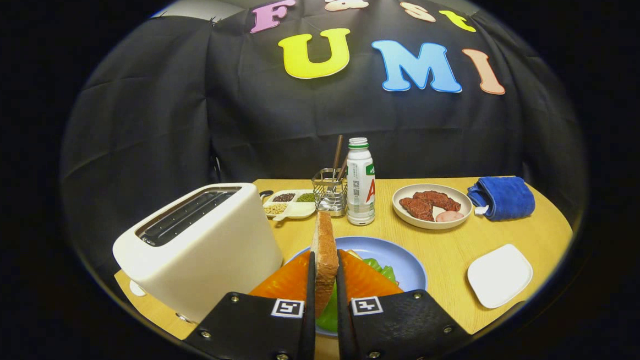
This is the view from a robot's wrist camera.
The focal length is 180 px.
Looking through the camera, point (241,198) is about 190 millimetres away.
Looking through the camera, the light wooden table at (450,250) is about 235 millimetres away.
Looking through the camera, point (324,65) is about 550 millimetres away.
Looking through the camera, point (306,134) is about 658 millimetres away.
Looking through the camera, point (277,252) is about 255 millimetres away.
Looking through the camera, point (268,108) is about 649 millimetres away.
